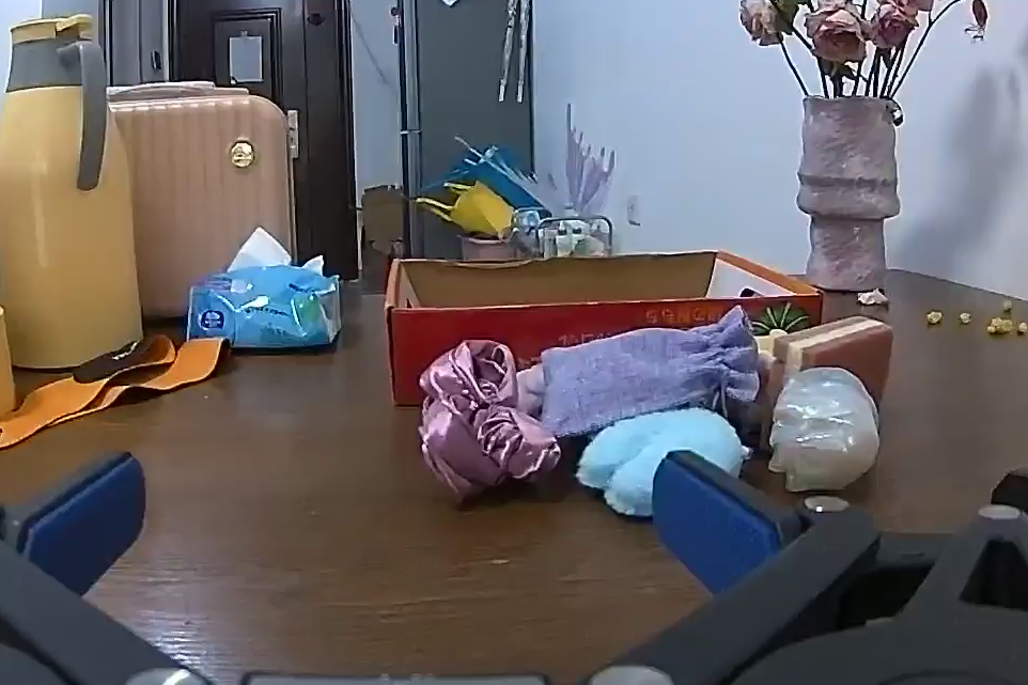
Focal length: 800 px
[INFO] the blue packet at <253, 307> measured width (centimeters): 7.8
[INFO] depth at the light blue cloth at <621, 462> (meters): 0.389
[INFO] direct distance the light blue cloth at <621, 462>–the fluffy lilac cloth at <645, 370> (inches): 2.7
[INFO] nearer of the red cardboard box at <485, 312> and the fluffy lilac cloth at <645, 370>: fluffy lilac cloth
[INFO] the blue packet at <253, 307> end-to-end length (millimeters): 137
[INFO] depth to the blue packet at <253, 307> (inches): 28.0
